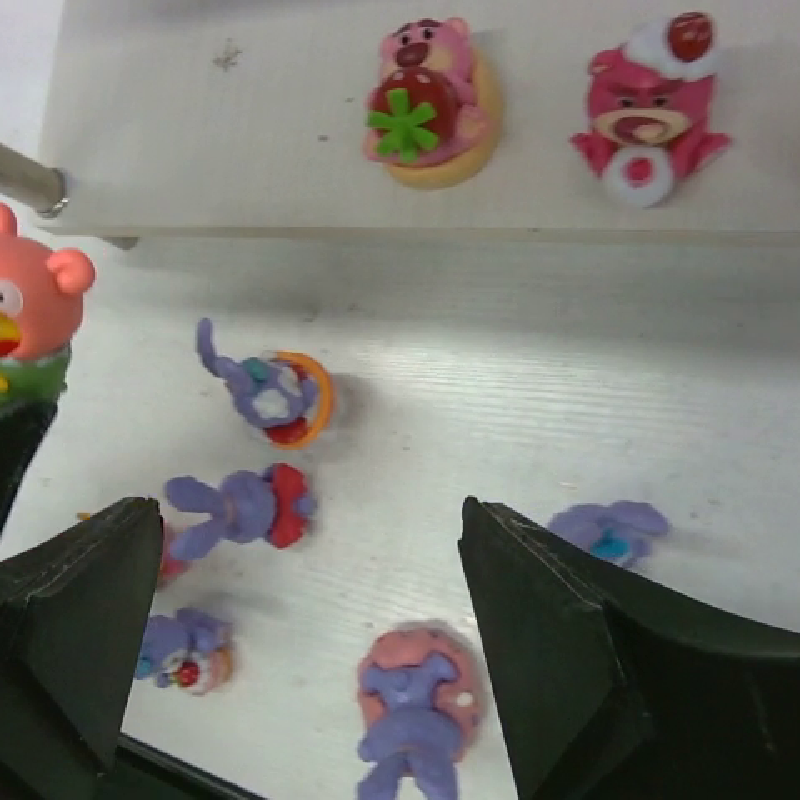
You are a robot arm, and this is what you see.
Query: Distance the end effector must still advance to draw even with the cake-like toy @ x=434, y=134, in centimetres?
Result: 13.9
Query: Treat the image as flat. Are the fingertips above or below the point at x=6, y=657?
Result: Above
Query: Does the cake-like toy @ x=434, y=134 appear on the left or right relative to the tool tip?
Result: right
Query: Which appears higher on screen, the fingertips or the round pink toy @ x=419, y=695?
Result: The fingertips
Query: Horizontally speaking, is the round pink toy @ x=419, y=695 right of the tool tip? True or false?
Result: True
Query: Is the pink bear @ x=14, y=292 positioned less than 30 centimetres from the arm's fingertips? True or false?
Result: True
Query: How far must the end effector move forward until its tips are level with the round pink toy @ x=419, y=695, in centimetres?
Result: 0.5
